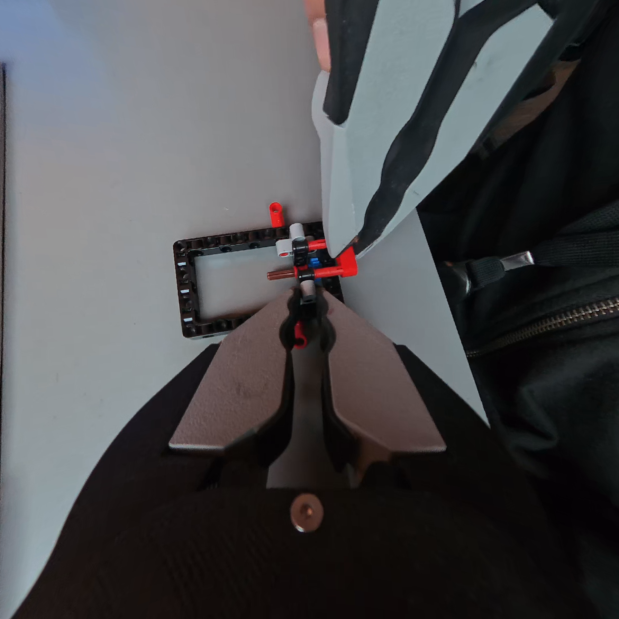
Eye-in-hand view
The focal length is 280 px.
Weighing the spot at (231, 187) against the spot at (181, 454) for camera distance, the nearer is the spot at (181, 454).
The spot at (340, 318) lies at roughly 10.9 centimetres from the camera.
The spot at (265, 17) is at a depth of 23.0 centimetres.
The distance separating the spot at (394, 451) and the spot at (265, 17) is roughly 31.8 centimetres.
In this photo, of the spot at (394, 451) and the spot at (595, 158), the more distant one is the spot at (595, 158).
The Euclidean distance from the spot at (340, 318) to the spot at (595, 158) measures 16.9 centimetres.
As far as I can tell, the spot at (76, 392) is 13.9 centimetres from the camera.
